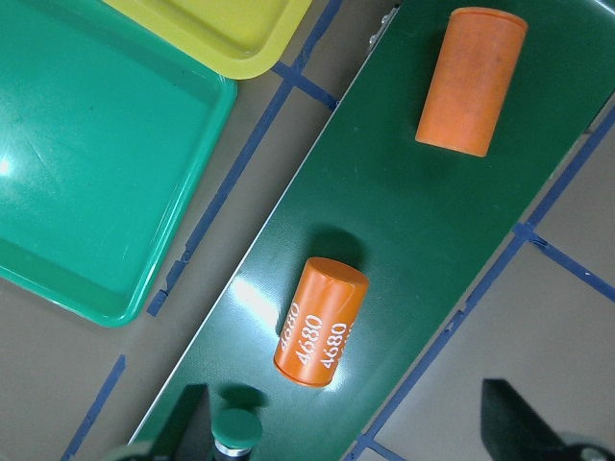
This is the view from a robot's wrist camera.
depth of the spot at pixel x=550, y=290: 15.8in.
depth of the spot at pixel x=329, y=183: 12.5in.
viewer distance to the spot at pixel x=480, y=221: 12.5in.
